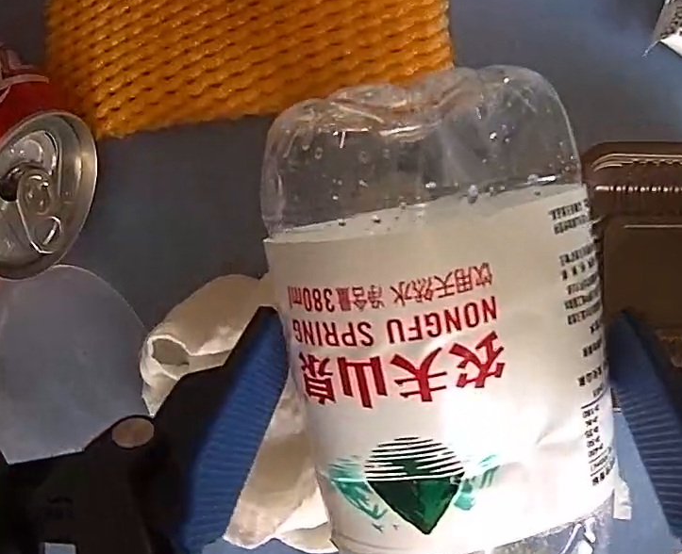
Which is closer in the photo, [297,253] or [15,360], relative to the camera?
[297,253]

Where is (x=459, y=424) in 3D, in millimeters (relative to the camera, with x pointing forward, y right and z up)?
(92, 19, -25)

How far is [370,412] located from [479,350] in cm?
2.1

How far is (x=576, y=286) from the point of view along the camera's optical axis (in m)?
0.093

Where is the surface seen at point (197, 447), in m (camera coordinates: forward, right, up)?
(0.084, -0.022, -0.026)

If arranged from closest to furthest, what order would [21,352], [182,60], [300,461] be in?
[300,461], [182,60], [21,352]

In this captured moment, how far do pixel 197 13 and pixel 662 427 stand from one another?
157mm

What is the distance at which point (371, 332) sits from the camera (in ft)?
0.305

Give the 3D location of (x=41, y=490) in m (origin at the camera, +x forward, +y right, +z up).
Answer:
(0.079, -0.048, -0.035)

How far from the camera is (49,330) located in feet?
0.601

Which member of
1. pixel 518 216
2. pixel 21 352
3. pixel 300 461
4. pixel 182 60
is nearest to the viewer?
pixel 518 216

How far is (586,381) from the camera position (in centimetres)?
9.5

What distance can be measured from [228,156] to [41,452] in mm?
127

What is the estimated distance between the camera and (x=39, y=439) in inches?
7.26

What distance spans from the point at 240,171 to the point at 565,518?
0.129 meters

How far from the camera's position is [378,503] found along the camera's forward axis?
0.099 m

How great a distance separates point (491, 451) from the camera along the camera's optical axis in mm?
93

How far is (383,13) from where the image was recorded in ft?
0.474

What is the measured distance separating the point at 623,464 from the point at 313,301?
113 mm

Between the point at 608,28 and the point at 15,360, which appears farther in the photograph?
the point at 15,360

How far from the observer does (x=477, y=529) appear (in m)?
0.096

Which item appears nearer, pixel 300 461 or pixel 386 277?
pixel 386 277

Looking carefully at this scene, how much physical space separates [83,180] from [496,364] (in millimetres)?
133
